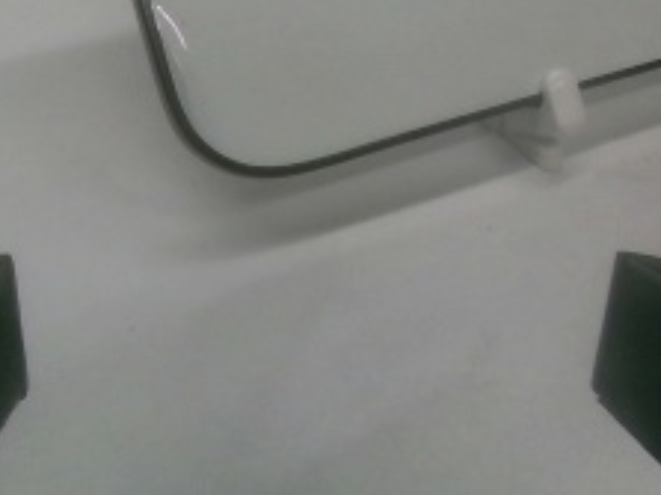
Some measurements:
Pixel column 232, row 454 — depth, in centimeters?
16.5 cm.
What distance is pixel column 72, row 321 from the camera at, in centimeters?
18.9 cm.
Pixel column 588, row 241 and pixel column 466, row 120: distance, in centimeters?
5.7 cm.
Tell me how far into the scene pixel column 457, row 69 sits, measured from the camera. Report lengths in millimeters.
218 mm.
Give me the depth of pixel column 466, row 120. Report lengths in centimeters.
22.2 cm.
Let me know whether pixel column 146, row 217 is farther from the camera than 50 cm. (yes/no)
No.
